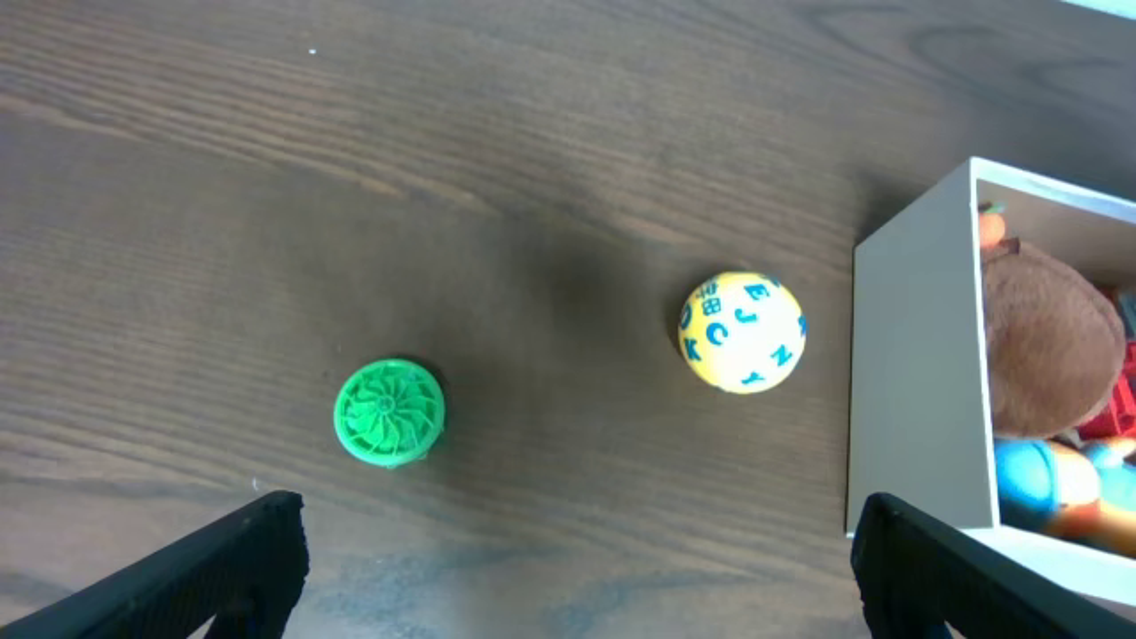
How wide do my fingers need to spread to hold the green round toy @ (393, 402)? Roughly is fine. 52 mm
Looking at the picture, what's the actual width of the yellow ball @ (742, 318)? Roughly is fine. 63 mm
